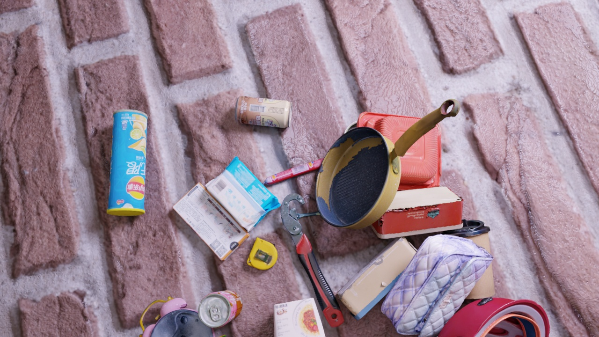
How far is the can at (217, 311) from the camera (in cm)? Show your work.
Edges: (197, 309), (241, 309)
True size ~ 7.9 cm
Apparent size = 241 - 197 = 44 px
Focal length ~ 430 px
Depth = focal length * true size / apparent size = 430 * 7.9 / 44 = 77.2 cm
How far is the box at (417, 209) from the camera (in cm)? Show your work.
Edges: (371, 225), (461, 212)
True size ~ 17.4 cm
Apparent size = sqrt((461 - 371)**2 + (225 - 212)**2) = 91 px
Depth = focal length * true size / apparent size = 430 * 17.4 / 91 = 82.2 cm
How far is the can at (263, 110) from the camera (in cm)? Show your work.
Edges: (235, 109), (291, 115)
True size ~ 11.8 cm
Apparent size = sqrt((291 - 235)**2 + (115 - 109)**2) = 56 px
Depth = focal length * true size / apparent size = 430 * 11.8 / 56 = 90.6 cm
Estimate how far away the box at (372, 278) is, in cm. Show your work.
Edges: (346, 307), (412, 245)
True size ~ 17.2 cm
Apparent size = sqrt((412 - 346)**2 + (307 - 245)**2) = 91 px
Depth = focal length * true size / apparent size = 430 * 17.2 / 91 = 81.3 cm
